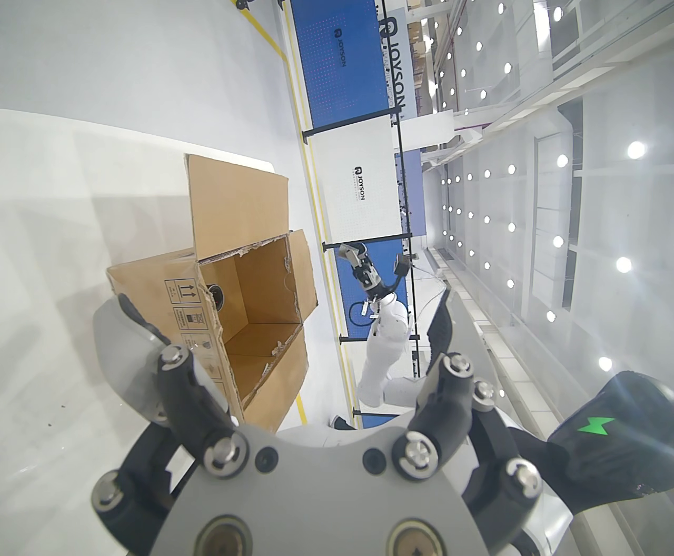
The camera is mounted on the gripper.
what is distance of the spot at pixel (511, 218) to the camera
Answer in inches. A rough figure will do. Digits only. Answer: 204
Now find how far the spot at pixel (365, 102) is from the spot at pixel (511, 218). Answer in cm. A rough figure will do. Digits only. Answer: 431
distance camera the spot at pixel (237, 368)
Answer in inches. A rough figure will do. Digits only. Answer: 19
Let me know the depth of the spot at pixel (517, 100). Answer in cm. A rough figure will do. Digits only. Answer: 411
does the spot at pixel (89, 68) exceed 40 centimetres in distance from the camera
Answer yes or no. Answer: yes
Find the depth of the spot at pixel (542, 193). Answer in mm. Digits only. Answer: 4380
